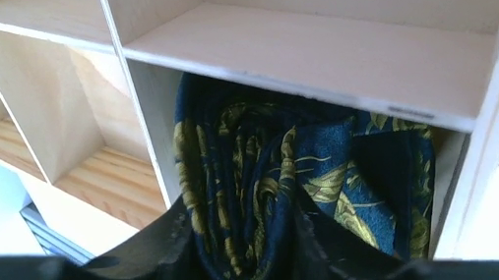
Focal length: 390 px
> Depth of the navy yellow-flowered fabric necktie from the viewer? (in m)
0.133
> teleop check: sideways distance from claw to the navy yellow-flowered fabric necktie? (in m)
0.002 right
